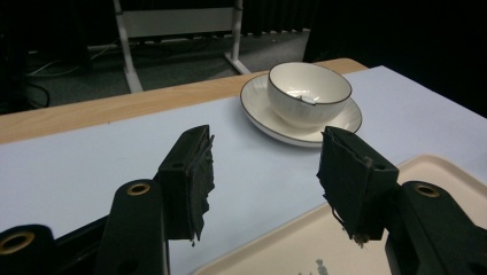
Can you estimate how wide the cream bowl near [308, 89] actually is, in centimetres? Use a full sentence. The cream bowl near [308, 89] is roughly 9.8 cm across.
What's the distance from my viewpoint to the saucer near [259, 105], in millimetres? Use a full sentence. From the lens, the saucer near [259, 105] is about 389 mm away.
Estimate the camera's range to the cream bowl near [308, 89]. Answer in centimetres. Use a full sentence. Measured from the camera, the cream bowl near [308, 89] is 38.8 cm away.
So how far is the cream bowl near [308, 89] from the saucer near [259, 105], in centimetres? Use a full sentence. A straight line from the cream bowl near [308, 89] to the saucer near [259, 105] would be 8.1 cm long.
